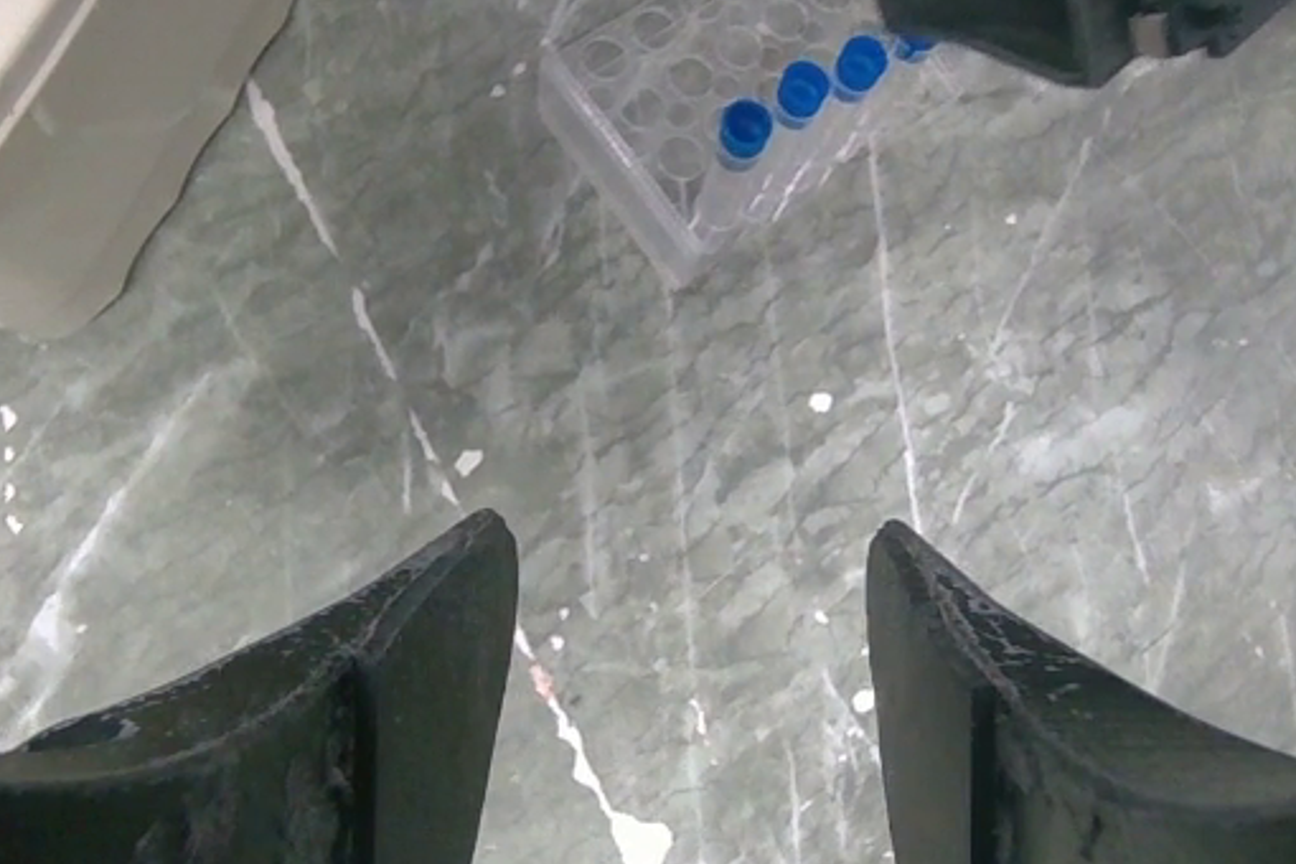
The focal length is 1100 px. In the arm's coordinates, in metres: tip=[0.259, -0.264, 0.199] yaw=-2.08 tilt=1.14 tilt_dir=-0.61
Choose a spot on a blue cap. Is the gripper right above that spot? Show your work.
Blue cap: pixel (801, 95)
Spot straight below the gripper: (579, 615)
Gap right in the picture ≈ 0.044 m
Gap up in the picture ≈ 0.128 m
Picture right, in the arm's axes = (cos(yaw), sin(yaw)) = (cos(-2.08), sin(-2.08)) = (-0.487, -0.873)
Picture up, in the arm's axes = (-sin(yaw), cos(yaw)) = (0.873, -0.487)
Move = gap right · picture right + gap up · picture up = 0.044 · (-0.487, -0.873) + 0.128 · (0.873, -0.487) = (0.090, -0.101) m
New position = tip + move = (0.259, -0.264) + (0.090, -0.101) = (0.349, -0.365) m
Distance to move = √(0.090² + (-0.101)²) = 0.135 m
Lined up (within 0.02 m)? 0.135 ≥ 0.02, so no
